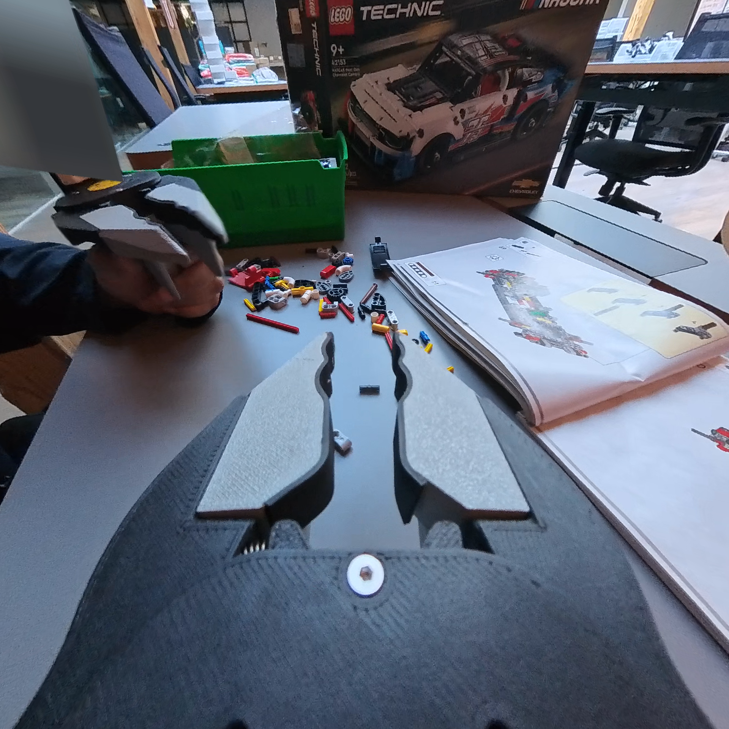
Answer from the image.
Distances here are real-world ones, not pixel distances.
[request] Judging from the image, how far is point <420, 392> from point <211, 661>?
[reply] Roughly 7.4 centimetres in a straight line.
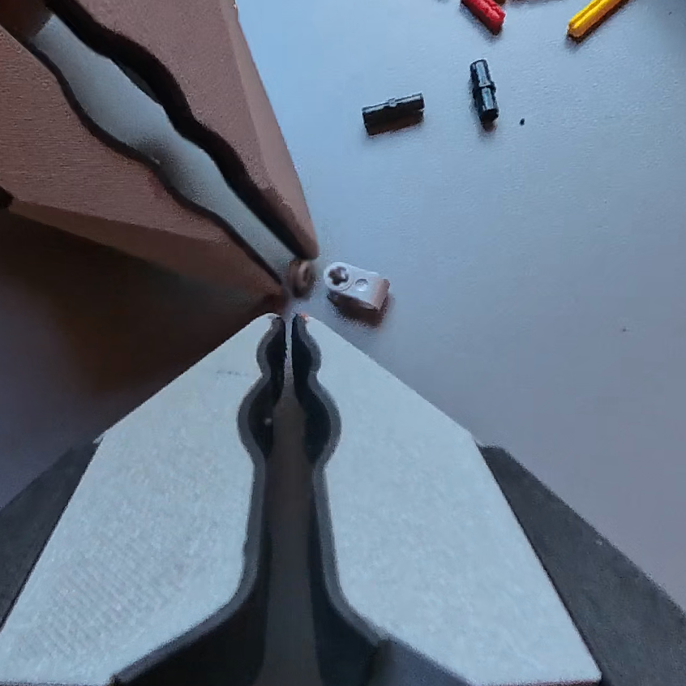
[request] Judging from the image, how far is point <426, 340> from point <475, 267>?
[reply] Roughly 2.2 centimetres in a straight line.
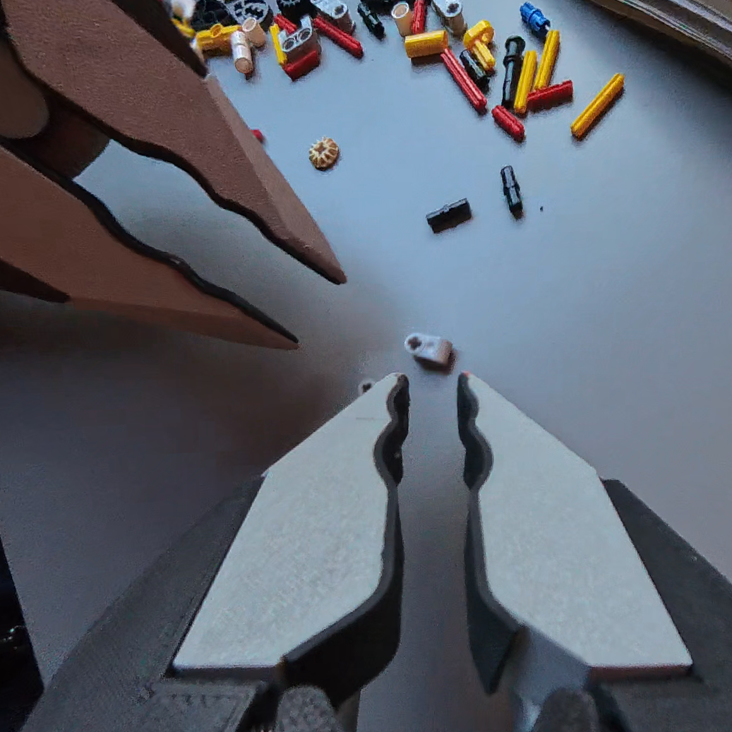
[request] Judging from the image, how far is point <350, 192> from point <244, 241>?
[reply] Roughly 5.1 centimetres in a straight line.
